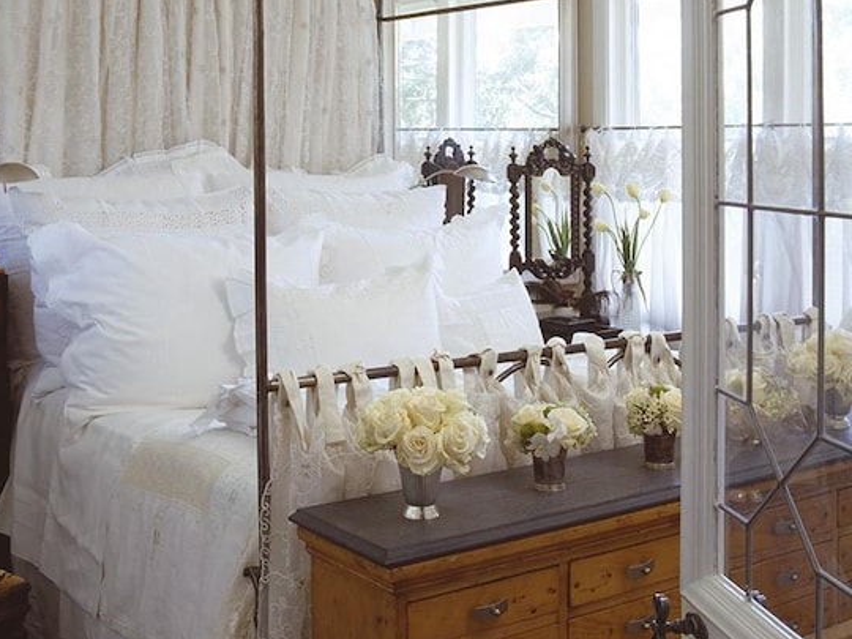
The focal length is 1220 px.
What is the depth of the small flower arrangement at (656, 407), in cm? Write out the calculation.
Edges: (625, 410), (682, 410)
Actual size ~ 11.4 cm
Size in pixels = 682 - 625 = 57 px
Depth = focal length * actual size / size in pixels = 1220 * 11.4 / 57 = 244.0 cm
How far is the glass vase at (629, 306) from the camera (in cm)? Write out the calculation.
Edges: (630, 274), (627, 331)
Actual size ~ 21.9 cm
Size in pixels = sqrt((630 - 627)**2 + (331 - 274)**2) = 57 px
Depth = focal length * actual size / size in pixels = 1220 * 21.9 / 57 = 468.7 cm
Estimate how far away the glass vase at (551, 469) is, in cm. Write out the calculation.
Edges: (550, 455), (549, 493)
Actual size ~ 7.2 cm
Size in pixels = sqrt((550 - 549)**2 + (493 - 455)**2) = 38 px
Depth = focal length * actual size / size in pixels = 1220 * 7.2 / 38 = 231.2 cm
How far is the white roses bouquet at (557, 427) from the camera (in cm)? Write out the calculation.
Edges: (510, 431), (595, 431)
Actual size ~ 15.9 cm
Size in pixels = 595 - 510 = 85 px
Depth = focal length * actual size / size in pixels = 1220 * 15.9 / 85 = 228.2 cm
